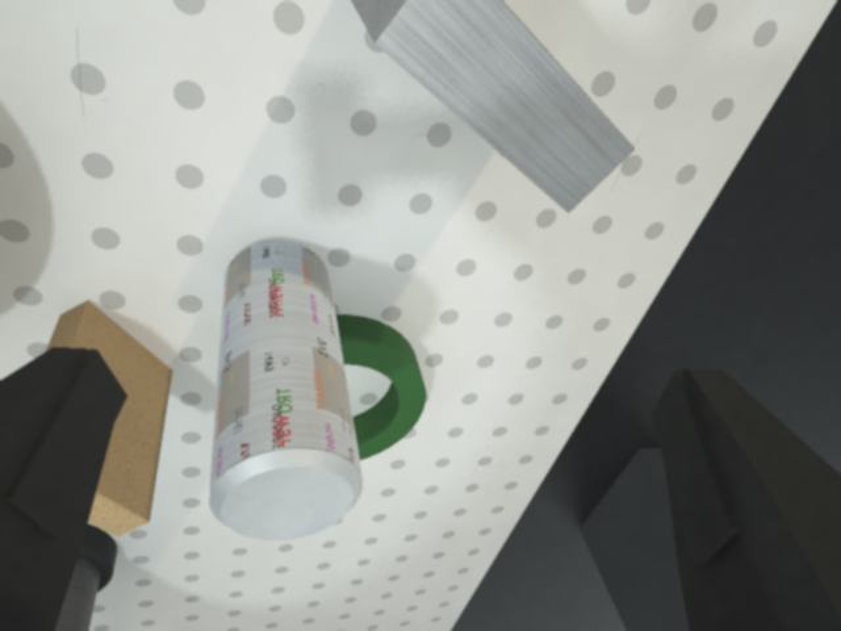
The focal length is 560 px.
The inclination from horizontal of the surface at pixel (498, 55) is 0°.
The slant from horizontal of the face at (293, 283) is 90°.
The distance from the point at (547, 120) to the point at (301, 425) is 12.9 cm.
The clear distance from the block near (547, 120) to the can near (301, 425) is 10.3 cm.
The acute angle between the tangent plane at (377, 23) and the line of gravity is 0°.
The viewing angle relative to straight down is 42°.
